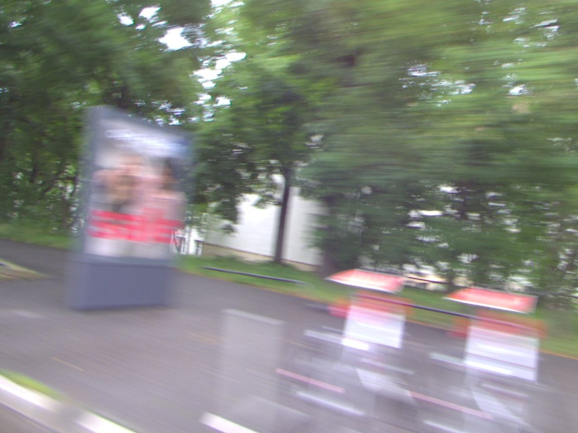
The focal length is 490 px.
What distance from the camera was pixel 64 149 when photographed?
1895 centimetres

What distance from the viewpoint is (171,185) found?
7335mm

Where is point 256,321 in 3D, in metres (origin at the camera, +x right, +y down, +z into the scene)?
(-0.46, 1.48, 7.16)

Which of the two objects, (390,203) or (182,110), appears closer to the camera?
(390,203)

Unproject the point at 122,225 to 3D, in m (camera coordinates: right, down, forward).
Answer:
(-2.19, 0.12, 6.86)

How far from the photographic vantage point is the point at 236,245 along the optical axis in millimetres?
31110

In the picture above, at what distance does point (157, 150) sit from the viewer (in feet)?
23.5

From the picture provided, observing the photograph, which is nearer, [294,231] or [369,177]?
[369,177]

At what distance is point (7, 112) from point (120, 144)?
18858mm

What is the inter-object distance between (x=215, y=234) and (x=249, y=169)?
1304cm

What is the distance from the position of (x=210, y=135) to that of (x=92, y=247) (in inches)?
530

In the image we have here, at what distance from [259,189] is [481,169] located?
677 inches

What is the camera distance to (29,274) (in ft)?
30.8

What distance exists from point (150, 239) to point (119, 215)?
0.54 metres

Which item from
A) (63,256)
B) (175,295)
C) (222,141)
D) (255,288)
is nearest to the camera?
(175,295)

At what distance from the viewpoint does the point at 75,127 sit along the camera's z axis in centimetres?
1962

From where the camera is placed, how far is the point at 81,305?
21.2ft

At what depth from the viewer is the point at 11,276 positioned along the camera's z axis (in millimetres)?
9009

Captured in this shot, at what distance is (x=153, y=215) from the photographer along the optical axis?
23.5 feet

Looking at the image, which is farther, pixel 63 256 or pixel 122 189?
pixel 63 256

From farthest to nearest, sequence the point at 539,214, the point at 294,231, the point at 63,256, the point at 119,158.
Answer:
the point at 294,231
the point at 539,214
the point at 63,256
the point at 119,158

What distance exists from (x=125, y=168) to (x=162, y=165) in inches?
21.0

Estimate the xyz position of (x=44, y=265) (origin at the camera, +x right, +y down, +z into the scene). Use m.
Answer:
(-5.13, 1.04, 11.11)
